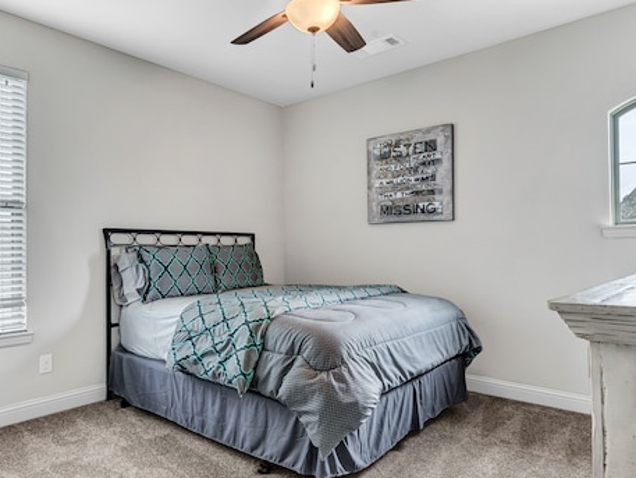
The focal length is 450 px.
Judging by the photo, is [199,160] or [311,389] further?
[199,160]

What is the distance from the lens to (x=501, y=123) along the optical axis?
3.36 m

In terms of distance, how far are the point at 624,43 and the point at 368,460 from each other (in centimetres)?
292

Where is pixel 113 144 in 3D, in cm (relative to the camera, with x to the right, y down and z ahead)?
(-152, -70, 325)

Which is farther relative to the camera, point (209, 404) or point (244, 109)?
point (244, 109)

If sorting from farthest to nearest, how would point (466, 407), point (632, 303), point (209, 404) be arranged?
point (466, 407) > point (209, 404) > point (632, 303)

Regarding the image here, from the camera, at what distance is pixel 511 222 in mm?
3288

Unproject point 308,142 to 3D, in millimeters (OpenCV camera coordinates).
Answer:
(-106, -948, 4500)

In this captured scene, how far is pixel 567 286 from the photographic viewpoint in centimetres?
306

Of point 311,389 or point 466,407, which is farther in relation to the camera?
point 466,407

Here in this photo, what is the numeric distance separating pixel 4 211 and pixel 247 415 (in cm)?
197

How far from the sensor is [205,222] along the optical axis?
154 inches

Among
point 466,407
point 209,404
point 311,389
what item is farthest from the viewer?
point 466,407

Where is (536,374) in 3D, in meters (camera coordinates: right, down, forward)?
(1.51, 0.94, 3.15)

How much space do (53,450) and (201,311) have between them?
1.08 metres

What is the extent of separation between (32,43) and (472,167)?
3163mm

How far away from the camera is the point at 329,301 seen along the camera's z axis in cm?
266

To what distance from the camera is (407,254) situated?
12.4 feet

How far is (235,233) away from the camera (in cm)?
416

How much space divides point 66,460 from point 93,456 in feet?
0.43

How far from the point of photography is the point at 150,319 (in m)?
2.80

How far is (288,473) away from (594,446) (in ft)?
5.49

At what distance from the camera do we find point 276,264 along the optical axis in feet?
15.1
